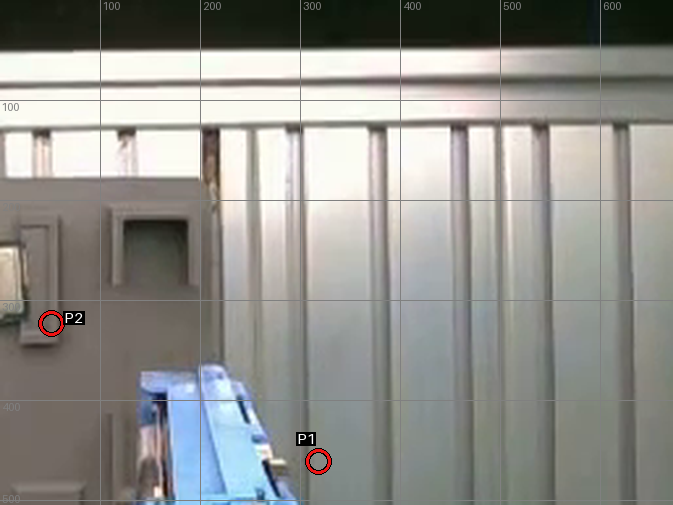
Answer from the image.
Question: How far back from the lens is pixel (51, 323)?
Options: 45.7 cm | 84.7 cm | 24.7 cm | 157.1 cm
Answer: 45.7 cm

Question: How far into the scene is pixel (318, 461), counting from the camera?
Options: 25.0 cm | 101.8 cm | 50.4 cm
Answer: 50.4 cm

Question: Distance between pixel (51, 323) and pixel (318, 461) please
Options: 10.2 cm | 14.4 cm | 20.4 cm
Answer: 14.4 cm

